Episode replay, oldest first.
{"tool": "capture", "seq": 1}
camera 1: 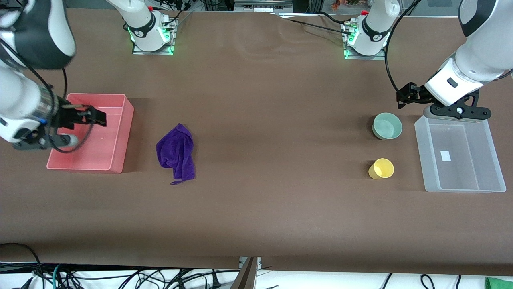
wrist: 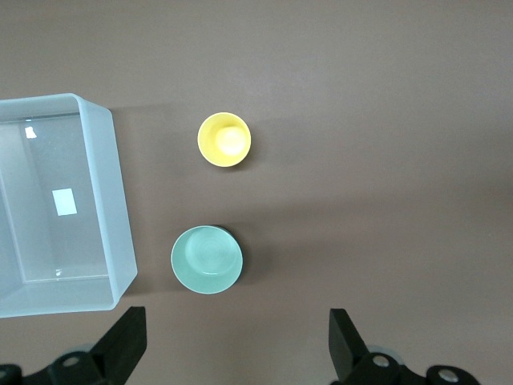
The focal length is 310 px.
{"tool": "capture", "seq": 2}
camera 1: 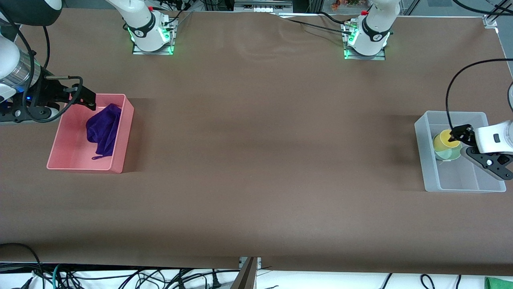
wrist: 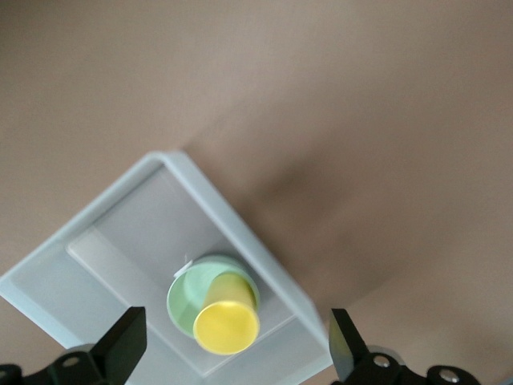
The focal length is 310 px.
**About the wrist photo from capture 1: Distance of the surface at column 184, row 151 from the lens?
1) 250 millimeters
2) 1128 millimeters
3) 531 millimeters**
3

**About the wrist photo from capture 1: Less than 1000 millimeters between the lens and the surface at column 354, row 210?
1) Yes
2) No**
1

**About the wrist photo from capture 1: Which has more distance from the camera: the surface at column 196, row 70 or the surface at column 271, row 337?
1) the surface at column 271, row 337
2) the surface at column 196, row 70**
1

